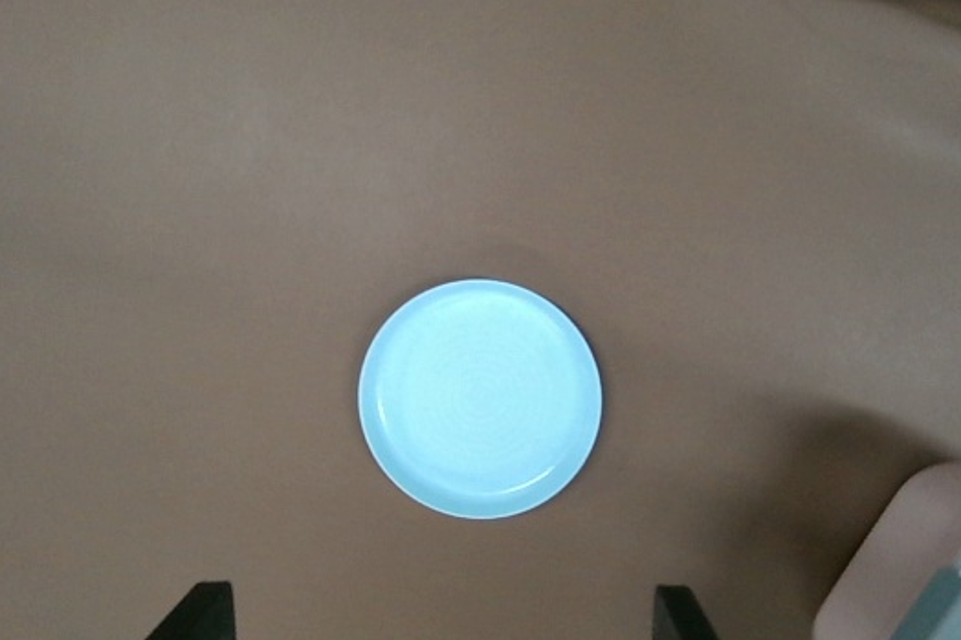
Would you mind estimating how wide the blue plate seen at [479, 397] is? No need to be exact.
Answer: roughly 7 inches
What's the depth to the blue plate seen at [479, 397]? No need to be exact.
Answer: roughly 22 inches
